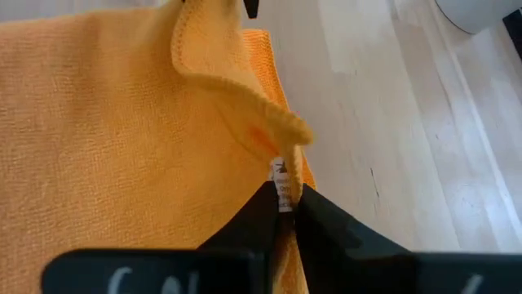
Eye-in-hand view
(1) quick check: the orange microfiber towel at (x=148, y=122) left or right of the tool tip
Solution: left
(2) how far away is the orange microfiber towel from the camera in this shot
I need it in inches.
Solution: 5.8
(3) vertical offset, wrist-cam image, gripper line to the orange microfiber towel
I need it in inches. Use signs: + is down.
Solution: -0.7
